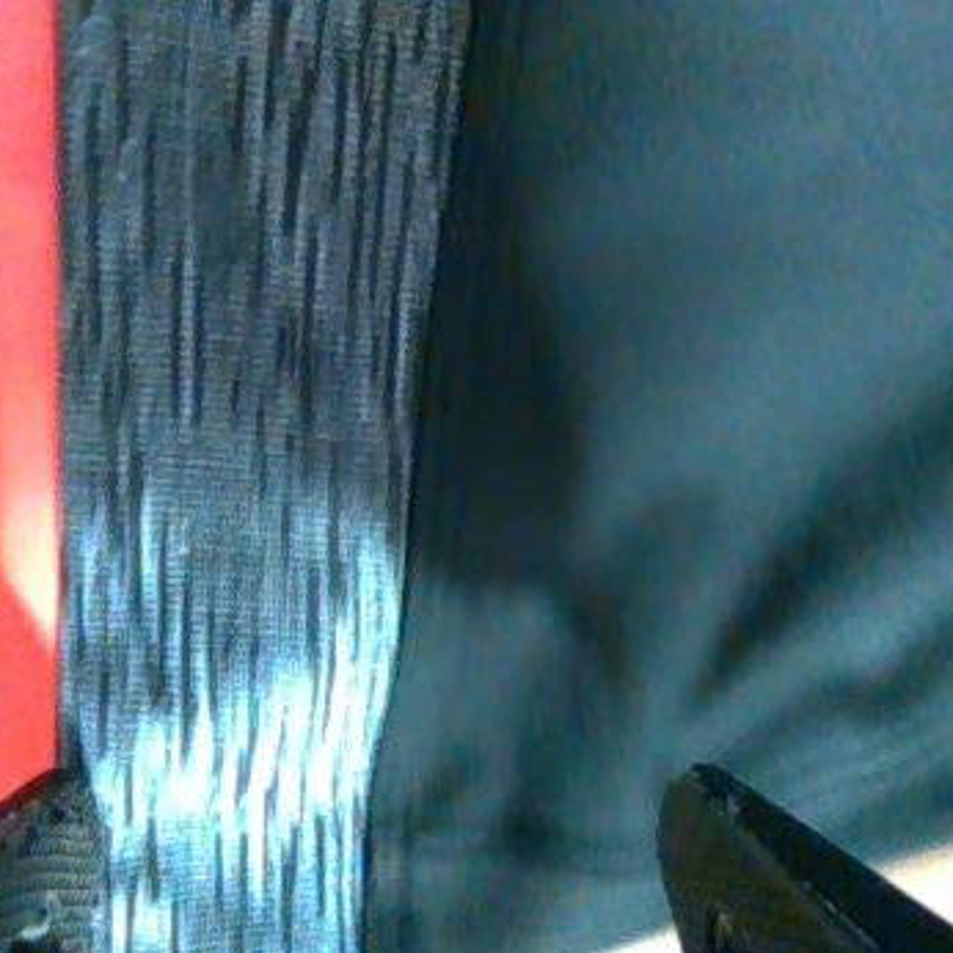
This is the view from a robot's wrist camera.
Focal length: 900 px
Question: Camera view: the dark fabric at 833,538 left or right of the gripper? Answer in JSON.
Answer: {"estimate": "right"}

